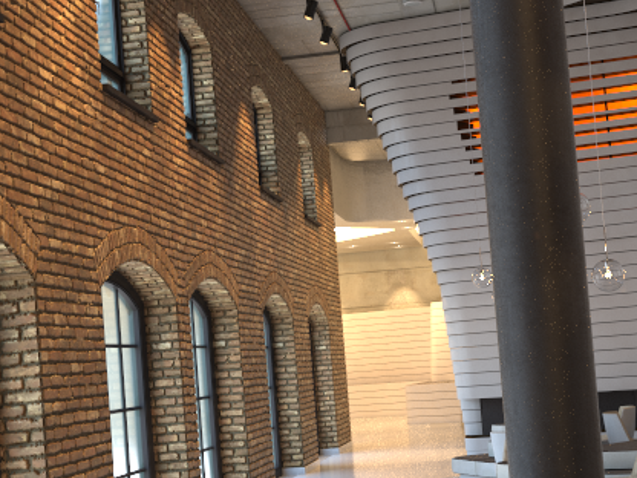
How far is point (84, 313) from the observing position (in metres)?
9.81

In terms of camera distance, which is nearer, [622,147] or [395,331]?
[622,147]

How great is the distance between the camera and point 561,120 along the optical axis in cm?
543

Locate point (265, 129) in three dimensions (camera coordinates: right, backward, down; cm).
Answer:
(-75, -1908, -153)

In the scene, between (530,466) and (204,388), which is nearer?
(530,466)

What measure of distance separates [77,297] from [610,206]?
390 inches

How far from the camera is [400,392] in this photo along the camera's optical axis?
3629 cm

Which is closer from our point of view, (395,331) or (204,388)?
(204,388)

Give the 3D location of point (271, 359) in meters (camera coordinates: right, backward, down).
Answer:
(-0.66, -19.02, 1.70)

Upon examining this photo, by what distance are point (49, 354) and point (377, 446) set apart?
15.5 m

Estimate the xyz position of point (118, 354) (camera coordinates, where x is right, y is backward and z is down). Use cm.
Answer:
(-176, -1180, 102)

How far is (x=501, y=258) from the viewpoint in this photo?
5435 mm

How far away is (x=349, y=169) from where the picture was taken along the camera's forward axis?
3114cm

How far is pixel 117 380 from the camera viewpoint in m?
11.7

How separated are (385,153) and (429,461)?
40.0ft

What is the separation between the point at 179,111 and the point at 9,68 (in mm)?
4715

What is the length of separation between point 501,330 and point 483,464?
31.1 ft

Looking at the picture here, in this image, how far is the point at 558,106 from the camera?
17.8 feet

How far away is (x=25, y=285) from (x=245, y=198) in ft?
25.4

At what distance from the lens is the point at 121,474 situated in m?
11.6

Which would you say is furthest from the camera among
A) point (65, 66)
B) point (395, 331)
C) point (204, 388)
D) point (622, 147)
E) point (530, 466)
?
point (395, 331)

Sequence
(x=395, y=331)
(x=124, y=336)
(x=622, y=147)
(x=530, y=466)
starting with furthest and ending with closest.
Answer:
(x=395, y=331)
(x=622, y=147)
(x=124, y=336)
(x=530, y=466)

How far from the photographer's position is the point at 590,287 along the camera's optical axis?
705 inches
